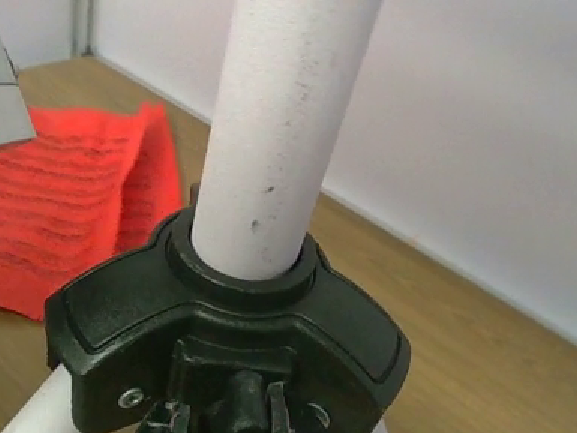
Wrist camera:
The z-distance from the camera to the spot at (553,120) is 52.2 centimeters.
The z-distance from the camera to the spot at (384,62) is 59.1 centimeters.
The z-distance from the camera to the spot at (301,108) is 7.3 centimeters.
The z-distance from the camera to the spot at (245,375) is 8.4 centimeters.
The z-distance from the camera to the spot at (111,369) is 8.2 centimeters.
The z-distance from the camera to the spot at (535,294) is 58.3 centimeters.
